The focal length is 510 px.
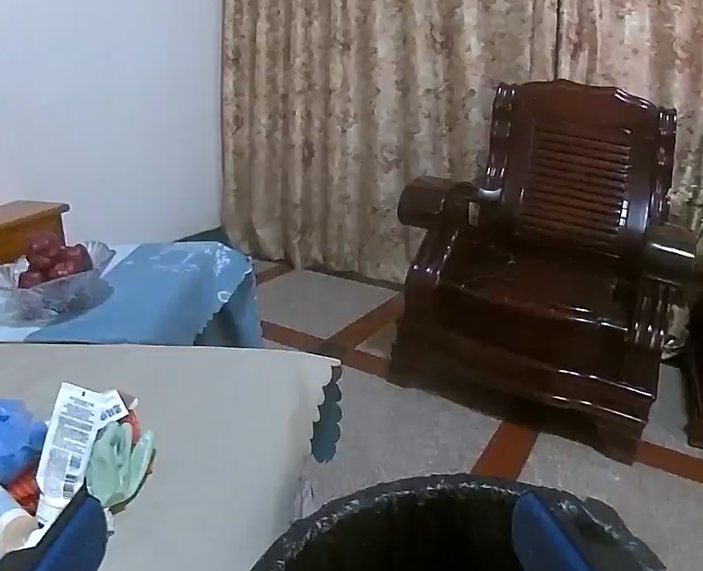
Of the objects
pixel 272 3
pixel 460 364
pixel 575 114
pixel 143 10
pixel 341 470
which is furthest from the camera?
pixel 272 3

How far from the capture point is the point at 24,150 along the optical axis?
1705mm

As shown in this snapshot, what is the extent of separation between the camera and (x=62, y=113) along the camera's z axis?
1.832m

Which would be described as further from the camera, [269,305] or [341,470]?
[269,305]

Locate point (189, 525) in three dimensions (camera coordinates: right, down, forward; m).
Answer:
(-0.141, 0.209, 0.389)

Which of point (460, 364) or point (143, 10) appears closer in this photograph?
point (460, 364)

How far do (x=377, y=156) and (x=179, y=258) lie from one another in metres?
1.409

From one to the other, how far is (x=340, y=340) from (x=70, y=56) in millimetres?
1698

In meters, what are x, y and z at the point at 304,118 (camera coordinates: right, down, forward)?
(-0.222, -0.842, 2.424)

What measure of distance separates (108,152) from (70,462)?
207.3 cm

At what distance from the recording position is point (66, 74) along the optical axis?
1.802 m

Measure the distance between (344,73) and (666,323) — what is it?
1.789m

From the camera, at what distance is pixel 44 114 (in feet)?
5.762

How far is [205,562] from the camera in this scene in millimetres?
352

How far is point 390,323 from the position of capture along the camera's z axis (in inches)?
79.19

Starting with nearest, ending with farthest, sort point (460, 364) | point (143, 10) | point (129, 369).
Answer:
point (129, 369)
point (460, 364)
point (143, 10)

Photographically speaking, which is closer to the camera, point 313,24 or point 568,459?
point 568,459

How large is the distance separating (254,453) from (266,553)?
167 millimetres

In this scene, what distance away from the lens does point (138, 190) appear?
7.519 ft

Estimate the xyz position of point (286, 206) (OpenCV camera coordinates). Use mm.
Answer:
(-336, -416, 2615)

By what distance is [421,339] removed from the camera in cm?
147.5

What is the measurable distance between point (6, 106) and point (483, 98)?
6.343 feet

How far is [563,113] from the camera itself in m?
1.686
